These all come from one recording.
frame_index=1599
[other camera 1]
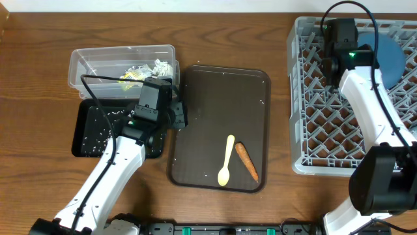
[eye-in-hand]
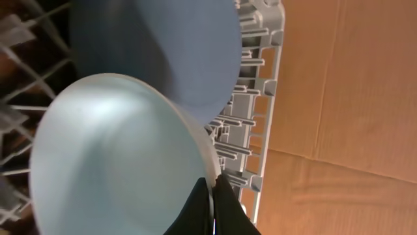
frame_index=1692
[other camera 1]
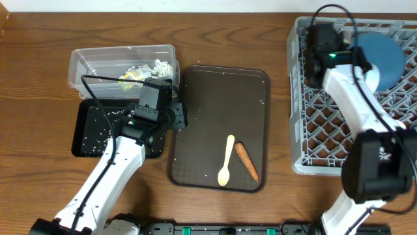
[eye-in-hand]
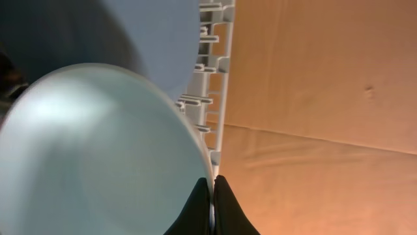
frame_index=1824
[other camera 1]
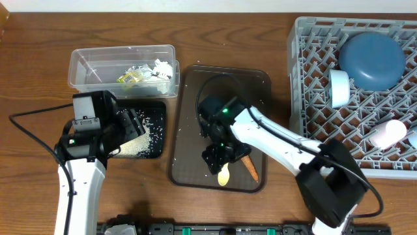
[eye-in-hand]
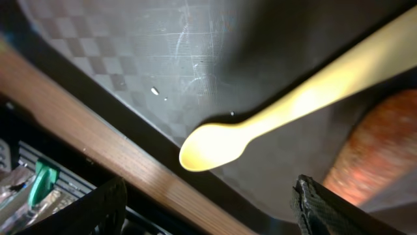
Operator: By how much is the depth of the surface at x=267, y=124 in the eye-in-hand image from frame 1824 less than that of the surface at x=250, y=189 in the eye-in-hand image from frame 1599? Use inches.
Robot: 11.6 in
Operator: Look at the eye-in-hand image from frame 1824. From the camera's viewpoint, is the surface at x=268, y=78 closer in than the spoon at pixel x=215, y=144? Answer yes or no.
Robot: yes
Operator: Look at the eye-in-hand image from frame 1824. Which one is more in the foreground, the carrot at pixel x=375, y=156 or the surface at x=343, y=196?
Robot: the carrot at pixel x=375, y=156
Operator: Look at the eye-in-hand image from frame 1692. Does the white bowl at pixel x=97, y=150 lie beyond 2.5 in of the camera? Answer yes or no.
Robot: yes
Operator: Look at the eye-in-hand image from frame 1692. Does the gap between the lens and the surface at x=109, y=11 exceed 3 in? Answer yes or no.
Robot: yes
